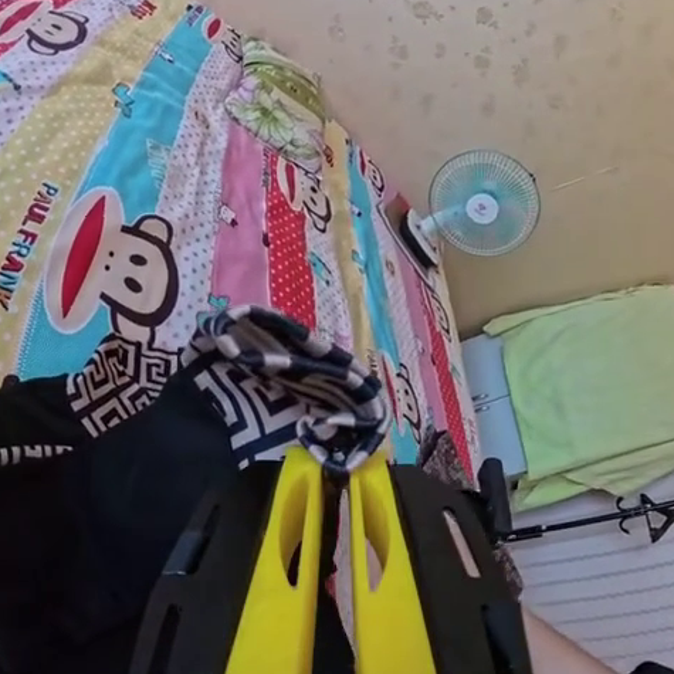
distance camera to the light green cloth at (613, 380): 5.9 feet
depth of the small fan at (483, 203): 4.1 feet
point (139, 200) depth (from camera): 1.6 feet
how much farther point (549, 291) is than point (13, 549): 6.2 feet
point (528, 422) z-depth: 6.2 feet
point (257, 253) depth value: 2.2 feet
estimated depth of point (195, 236): 1.8 feet
point (558, 392) camera depth: 6.2 feet
